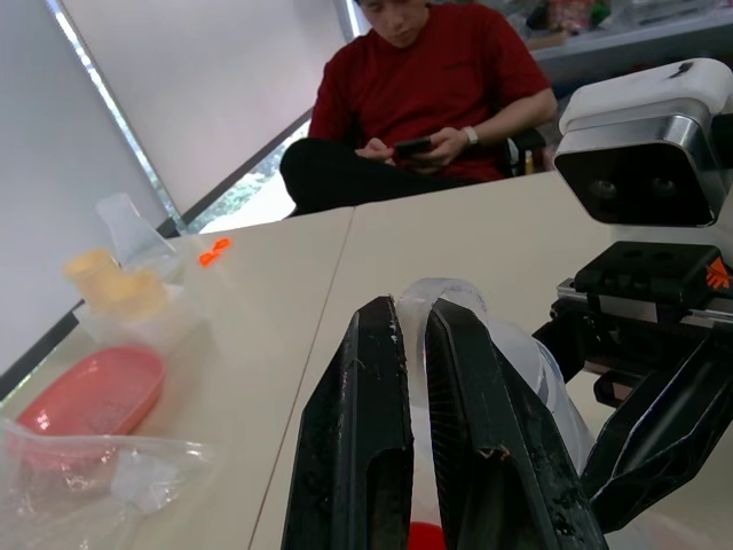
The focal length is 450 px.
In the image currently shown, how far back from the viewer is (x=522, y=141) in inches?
41.44

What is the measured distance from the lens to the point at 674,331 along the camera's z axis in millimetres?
134

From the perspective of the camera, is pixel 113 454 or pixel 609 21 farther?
pixel 609 21

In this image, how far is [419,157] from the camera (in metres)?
0.971

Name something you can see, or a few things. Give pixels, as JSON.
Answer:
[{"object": "person", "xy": [435, 79]}]

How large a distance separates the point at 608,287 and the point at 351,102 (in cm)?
114.3

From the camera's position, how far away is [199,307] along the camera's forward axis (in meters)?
0.578

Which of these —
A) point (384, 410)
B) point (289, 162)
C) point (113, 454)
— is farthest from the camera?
point (289, 162)

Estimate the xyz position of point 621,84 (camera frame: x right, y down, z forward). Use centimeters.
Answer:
(7.8, -5.9, 13.5)

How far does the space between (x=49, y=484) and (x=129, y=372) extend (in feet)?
0.428

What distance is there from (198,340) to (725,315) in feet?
1.642

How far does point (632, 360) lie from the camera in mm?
148

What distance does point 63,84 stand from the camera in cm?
81.3

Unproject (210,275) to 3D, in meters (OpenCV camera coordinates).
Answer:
(-0.218, -0.001, 0.633)

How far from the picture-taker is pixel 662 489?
0.352 ft

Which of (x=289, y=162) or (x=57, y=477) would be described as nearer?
(x=57, y=477)

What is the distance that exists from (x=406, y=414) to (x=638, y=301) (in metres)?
0.111

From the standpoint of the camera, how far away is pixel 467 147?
3.340ft
